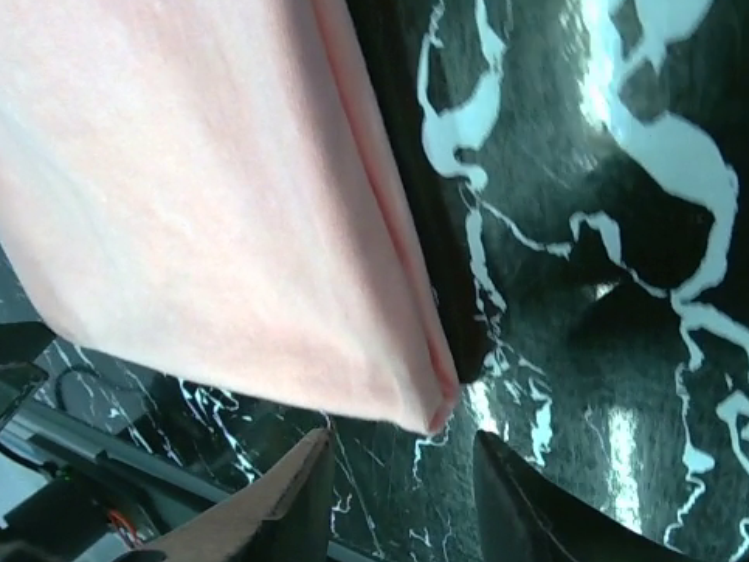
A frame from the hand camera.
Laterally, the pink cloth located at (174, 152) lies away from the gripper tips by 2.4 in to the left.
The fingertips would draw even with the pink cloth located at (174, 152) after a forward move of 2.6 in.
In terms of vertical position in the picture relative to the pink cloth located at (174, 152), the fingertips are further down.
